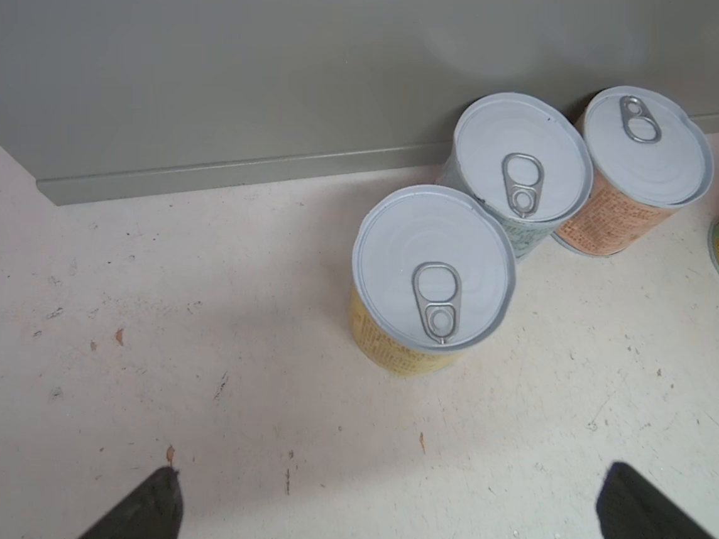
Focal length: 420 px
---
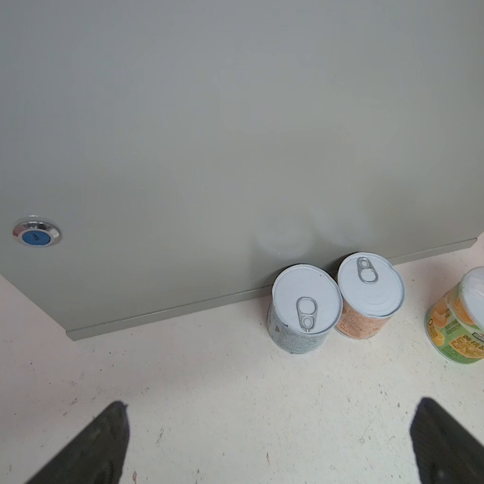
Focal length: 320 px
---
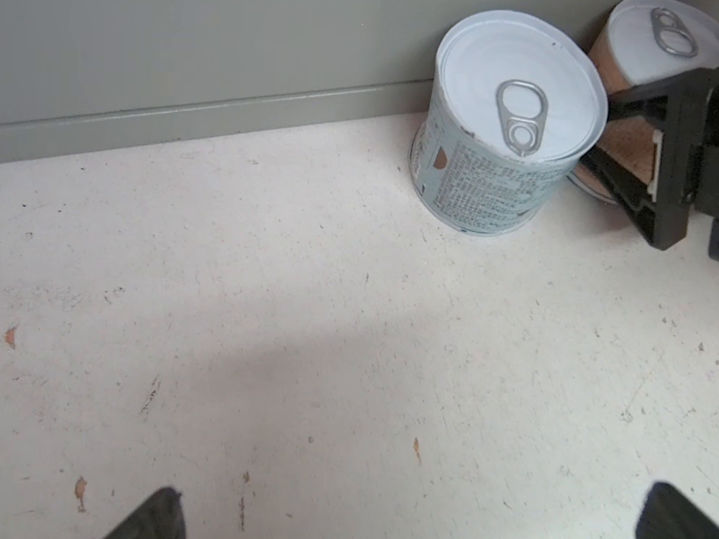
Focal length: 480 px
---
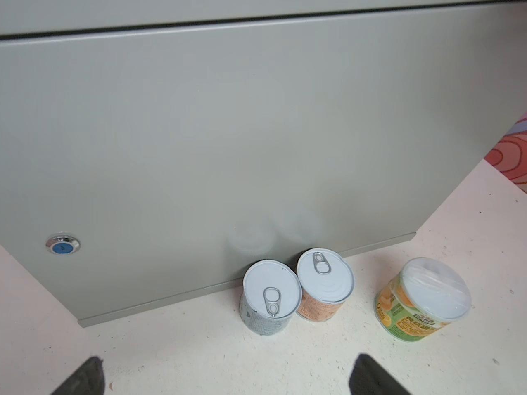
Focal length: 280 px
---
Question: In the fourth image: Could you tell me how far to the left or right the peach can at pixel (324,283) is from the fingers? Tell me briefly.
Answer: Maybe 13.2 cm right.

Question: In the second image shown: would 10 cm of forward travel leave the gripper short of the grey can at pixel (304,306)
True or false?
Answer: true

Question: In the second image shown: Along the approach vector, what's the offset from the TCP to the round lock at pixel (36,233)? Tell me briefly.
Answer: Approx. 13.3 cm.

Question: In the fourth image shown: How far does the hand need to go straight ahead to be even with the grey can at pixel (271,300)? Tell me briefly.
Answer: 20.1 cm more.

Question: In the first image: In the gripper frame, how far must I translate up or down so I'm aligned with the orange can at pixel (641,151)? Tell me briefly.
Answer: Looks like 3.1 cm up.

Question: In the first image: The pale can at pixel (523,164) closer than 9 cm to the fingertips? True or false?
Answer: false

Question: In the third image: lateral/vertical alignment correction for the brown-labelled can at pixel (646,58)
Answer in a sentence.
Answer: I'd say 11.0 cm right and 5.9 cm up.

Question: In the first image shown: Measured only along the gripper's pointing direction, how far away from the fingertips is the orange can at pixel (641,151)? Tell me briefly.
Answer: Roughly 16.7 cm ahead of the tips.

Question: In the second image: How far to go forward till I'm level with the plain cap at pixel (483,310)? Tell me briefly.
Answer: 18.8 cm ahead.

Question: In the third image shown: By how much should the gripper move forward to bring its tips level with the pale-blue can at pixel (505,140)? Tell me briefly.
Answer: About 12.4 cm.

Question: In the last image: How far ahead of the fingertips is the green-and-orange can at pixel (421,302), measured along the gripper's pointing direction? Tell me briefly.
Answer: 18.3 cm forward.

